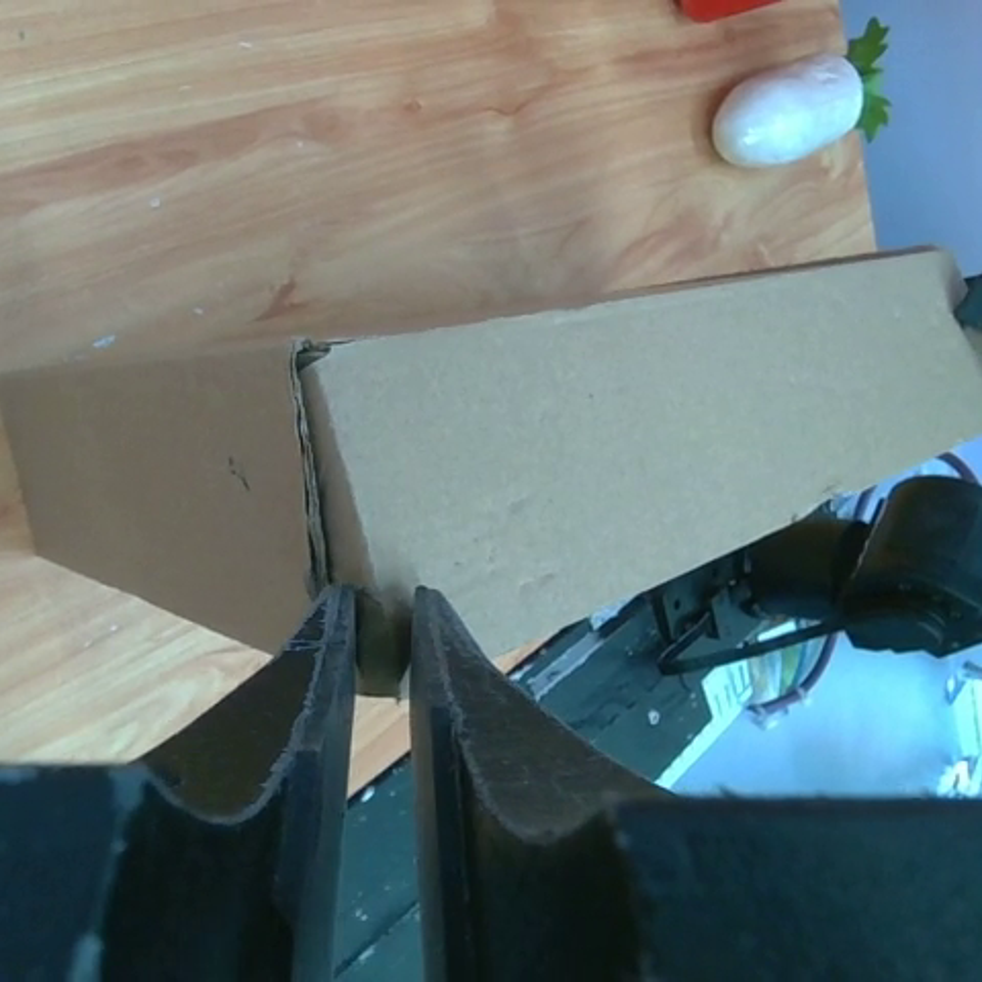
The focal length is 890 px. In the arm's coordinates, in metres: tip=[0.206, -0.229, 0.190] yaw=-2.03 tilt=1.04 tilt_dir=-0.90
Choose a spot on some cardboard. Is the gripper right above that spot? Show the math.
Cardboard: pixel (526, 459)
Spot straight below the gripper: (254, 581)
Error right in the picture ≈ 0.033 m
Error up in the picture ≈ 0.025 m
Picture right, in the arm's axes = (cos(yaw), sin(yaw)) = (cos(-2.03), sin(-2.03)) = (-0.443, -0.896)
Picture up, in the arm's axes = (-sin(yaw), cos(yaw)) = (0.896, -0.443)
Move = error right · picture right + error up · picture up = 0.033 · (-0.443, -0.896) + 0.025 · (0.896, -0.443) = (0.008, -0.041) m
Target = tip + move = (0.206, -0.229) + (0.008, -0.041) = (0.214, -0.270) m
Distance to move = √(0.008² + (-0.041)²) = 0.042 m
Lined up (within 0.02 m)? 0.042 ≥ 0.02, so no
